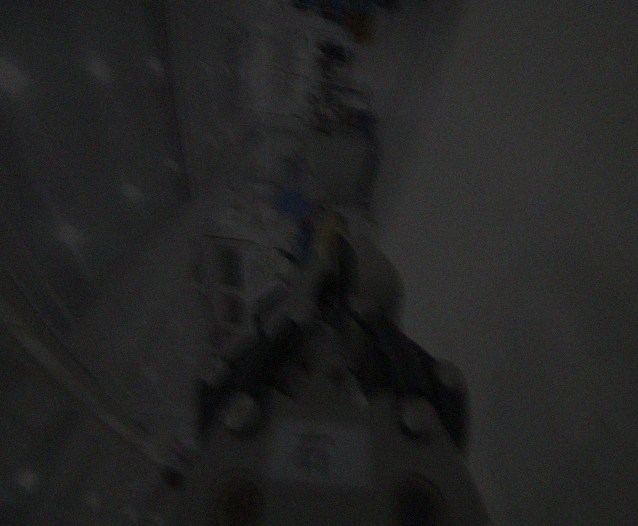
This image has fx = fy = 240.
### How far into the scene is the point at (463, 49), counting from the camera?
0.33m

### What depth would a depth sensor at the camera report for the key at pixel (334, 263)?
0.14m

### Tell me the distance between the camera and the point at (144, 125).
4.65m

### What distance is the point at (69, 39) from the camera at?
2.80m

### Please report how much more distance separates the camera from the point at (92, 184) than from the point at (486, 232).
3.48m

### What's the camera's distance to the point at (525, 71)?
0.22m

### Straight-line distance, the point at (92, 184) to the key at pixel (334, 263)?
5.26m

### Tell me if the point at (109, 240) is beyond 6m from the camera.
no

